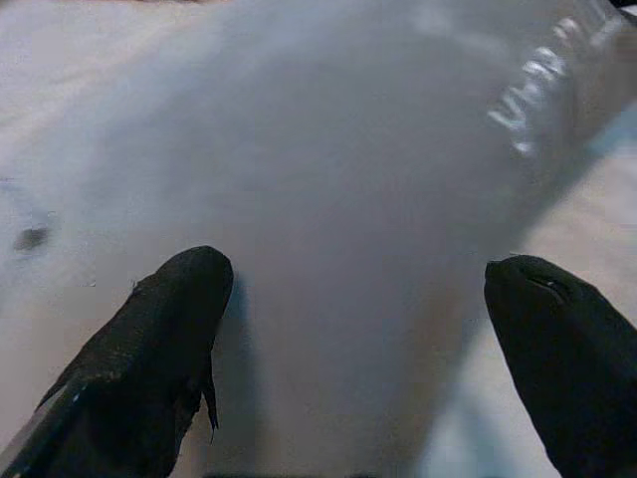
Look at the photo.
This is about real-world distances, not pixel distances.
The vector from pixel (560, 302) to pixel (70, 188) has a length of 14.0 cm.
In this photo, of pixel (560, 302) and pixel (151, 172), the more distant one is pixel (151, 172).
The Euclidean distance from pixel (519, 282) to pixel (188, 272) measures 6.6 cm.
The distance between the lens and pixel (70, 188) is 13.2 cm.
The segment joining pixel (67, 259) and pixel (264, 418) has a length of 8.7 cm.
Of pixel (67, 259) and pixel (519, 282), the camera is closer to pixel (519, 282).
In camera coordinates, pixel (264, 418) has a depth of 7.5 cm.
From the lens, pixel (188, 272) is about 8.3 cm away.
